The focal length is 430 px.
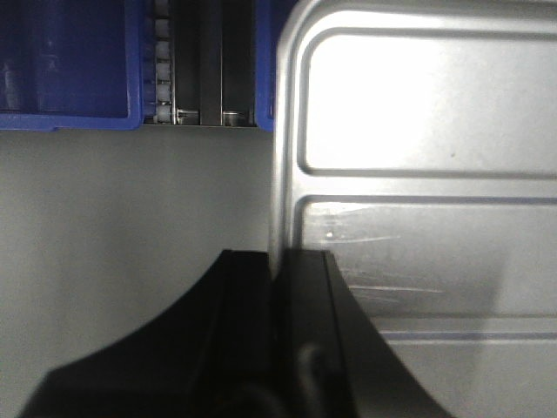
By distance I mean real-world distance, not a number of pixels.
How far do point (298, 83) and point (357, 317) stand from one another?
0.223 feet

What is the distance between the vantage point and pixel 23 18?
0.74m

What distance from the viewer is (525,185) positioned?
0.14m

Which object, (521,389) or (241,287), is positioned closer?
(241,287)

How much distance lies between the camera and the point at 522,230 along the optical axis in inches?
5.51

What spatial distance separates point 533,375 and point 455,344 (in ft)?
0.11

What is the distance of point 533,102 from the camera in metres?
0.13

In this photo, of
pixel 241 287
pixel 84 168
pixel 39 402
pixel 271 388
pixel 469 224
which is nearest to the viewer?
pixel 39 402

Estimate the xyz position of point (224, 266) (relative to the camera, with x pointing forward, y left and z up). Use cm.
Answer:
(10.8, 1.1, -1.9)

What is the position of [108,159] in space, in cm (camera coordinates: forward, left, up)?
(89.3, 33.1, 6.2)

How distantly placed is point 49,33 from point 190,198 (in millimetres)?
399

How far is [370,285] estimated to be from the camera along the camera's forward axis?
140 millimetres

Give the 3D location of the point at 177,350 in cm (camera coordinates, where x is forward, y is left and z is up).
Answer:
(6.8, 1.4, -2.5)

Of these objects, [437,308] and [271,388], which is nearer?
[271,388]

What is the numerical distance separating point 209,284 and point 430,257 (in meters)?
0.08

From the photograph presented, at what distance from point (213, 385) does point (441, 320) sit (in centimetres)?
10.0

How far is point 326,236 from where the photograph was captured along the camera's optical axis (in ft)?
0.44

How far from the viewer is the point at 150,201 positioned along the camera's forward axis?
918 millimetres

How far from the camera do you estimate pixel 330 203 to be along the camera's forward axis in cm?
13.2

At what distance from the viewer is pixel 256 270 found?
0.11m

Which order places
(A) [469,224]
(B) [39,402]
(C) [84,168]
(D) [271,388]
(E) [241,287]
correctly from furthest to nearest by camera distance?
(C) [84,168], (A) [469,224], (E) [241,287], (D) [271,388], (B) [39,402]
